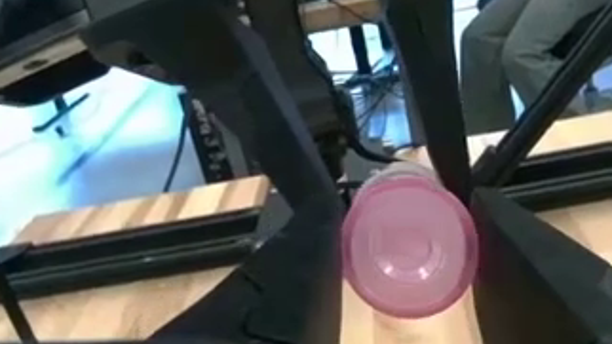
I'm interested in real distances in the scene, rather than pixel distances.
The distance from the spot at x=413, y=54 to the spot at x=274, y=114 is 34 mm.
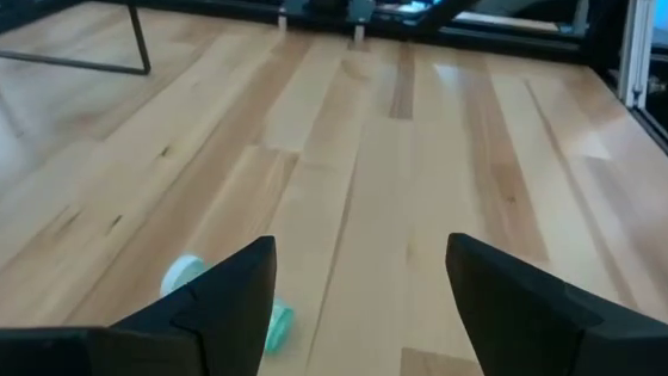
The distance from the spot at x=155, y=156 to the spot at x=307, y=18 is 316 mm.
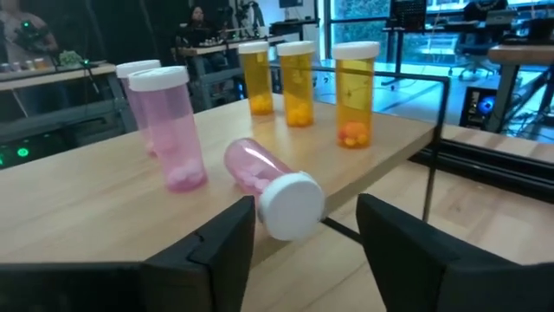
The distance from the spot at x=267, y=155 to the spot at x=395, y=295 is 81 mm.
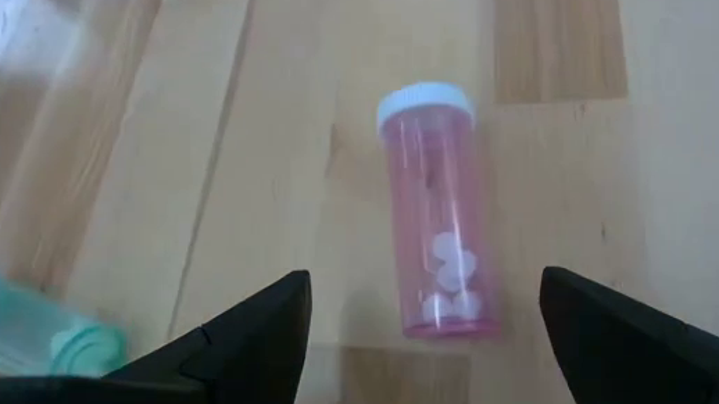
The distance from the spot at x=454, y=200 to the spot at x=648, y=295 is 54 mm.
